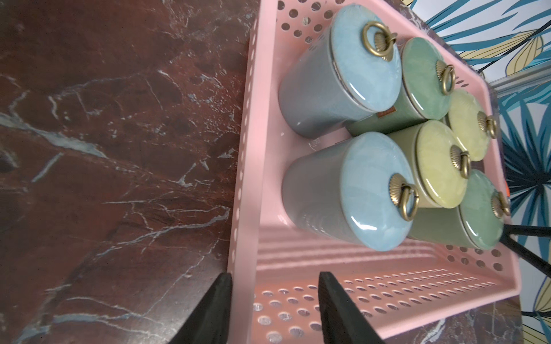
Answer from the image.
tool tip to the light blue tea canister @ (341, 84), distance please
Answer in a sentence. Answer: The Euclidean distance from the gripper fingertips to the light blue tea canister @ (341, 84) is 12.6 cm.
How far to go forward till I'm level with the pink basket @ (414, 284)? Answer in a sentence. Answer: Counting only the direction the gripper points, the pink basket @ (414, 284) is ahead of the jaw tips by 7.0 cm.
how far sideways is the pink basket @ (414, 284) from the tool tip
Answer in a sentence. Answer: Laterally, the pink basket @ (414, 284) lies away from the gripper tips by 14.9 cm to the right.
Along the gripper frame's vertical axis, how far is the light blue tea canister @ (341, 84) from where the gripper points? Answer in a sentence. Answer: The up/down offset of the light blue tea canister @ (341, 84) from the tool axis, in the gripper frame, is 7.8 cm up.
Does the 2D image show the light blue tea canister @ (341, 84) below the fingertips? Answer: No.
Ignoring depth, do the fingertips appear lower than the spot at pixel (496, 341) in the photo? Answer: No.
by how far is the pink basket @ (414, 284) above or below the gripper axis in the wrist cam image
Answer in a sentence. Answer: Relative to where the jaws point in the wrist view, the pink basket @ (414, 284) is 10.6 cm down.
